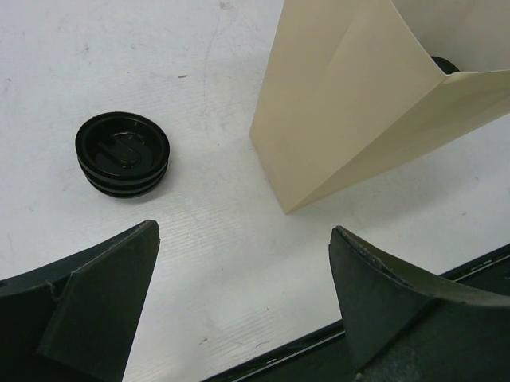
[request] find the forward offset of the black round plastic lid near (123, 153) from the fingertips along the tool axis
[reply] 16 centimetres
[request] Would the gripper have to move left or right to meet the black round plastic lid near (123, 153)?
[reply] left
